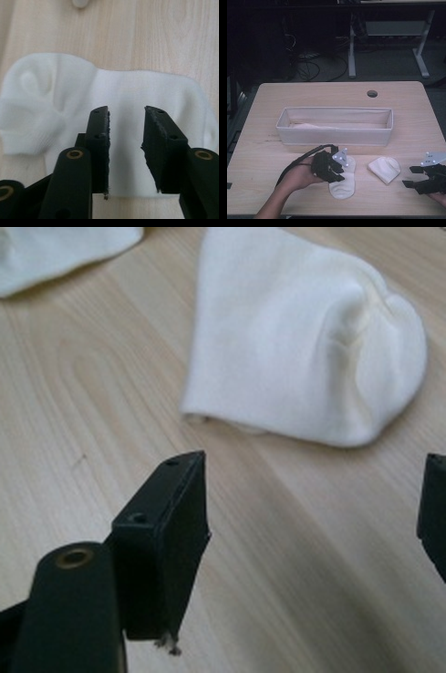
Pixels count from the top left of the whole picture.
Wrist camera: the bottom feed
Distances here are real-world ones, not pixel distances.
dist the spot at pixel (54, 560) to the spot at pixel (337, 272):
144 mm
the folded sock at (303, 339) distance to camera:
143 mm
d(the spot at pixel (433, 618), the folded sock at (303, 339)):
101 mm
